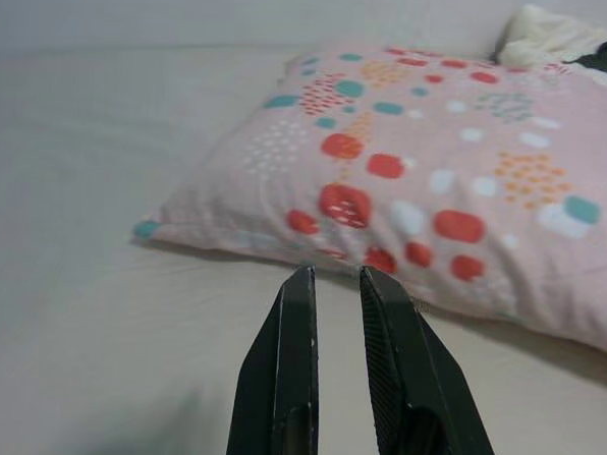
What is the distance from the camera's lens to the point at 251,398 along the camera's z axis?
0.069 meters

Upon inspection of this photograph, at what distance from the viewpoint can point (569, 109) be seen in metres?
0.402

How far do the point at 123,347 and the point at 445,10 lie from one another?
0.822 metres

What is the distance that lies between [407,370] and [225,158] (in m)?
0.349

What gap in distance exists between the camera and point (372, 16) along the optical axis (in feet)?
2.653

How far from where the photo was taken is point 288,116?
401 millimetres

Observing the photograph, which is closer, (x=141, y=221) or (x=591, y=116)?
(x=591, y=116)

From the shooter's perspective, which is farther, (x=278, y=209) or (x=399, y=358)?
(x=278, y=209)

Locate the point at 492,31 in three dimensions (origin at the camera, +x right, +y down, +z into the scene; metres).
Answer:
(0.390, -0.406, 0.846)

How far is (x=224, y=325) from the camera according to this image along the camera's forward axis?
39.3cm

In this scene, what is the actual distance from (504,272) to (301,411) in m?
0.300

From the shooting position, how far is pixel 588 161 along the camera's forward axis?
34.8cm

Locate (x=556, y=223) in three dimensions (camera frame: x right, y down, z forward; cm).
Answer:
(19.5, -0.3, 31.7)

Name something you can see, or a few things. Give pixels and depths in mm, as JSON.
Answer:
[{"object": "pillow", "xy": [431, 180], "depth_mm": 342}]

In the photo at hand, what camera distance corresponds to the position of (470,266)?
32.9cm

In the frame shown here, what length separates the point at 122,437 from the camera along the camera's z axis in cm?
33.4

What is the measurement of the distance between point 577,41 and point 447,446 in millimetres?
1003
